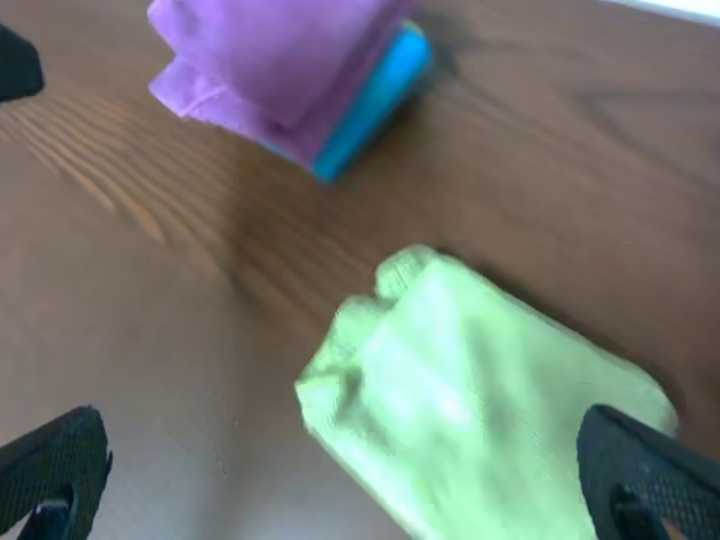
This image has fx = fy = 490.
Query: Between point <384, 272> and point <497, 110>, which is at greater depth?
Result: Point <497, 110>
Query: At which pixel can you see the blue cloth, and how far away, in millimeters? If it isn't there, say none.
Result: <375, 92>, 326 millimeters
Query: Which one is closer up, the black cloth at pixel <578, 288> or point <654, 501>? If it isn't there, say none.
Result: none
Query: Locate a purple cloth with one point. If it isn't there, say none.
Result: <279, 60>
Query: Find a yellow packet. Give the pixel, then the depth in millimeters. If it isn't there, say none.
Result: none
